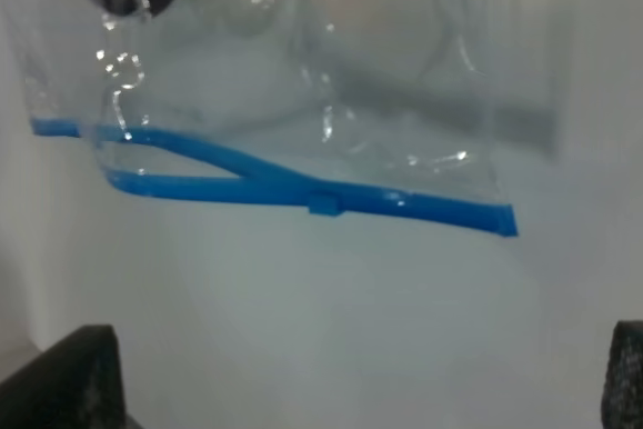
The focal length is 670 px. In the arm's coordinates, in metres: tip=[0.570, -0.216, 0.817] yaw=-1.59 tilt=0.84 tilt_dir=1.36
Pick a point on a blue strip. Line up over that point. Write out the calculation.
Blue strip: pixel (388, 202)
Going straight down, the gripper lands at: (594, 253)
Gap right in the image ~ -0.074 m
Gap up in the image ~ 0.000 m
Image right, in the arm's axes = (cos(yaw), sin(yaw)) = (cos(-1.59), sin(-1.59)) = (-0.019, -1.000)
Image up, in the arm's axes = (-sin(yaw), cos(yaw)) = (1.000, -0.019)
Move = gap right * image right + gap up * image up = -0.074 * (-0.019, -1.000) + 0.000 * (1.000, -0.019) = (0.001, 0.074) m
Target = tip + move = (0.570, -0.216) + (0.001, 0.074) = (0.571, -0.142) m
Length of the move = sqrt(0.001**2 + 0.074**2) = 0.074 m
Lined up already (within 0.02 m)? 0.074 >= 0.02, so no
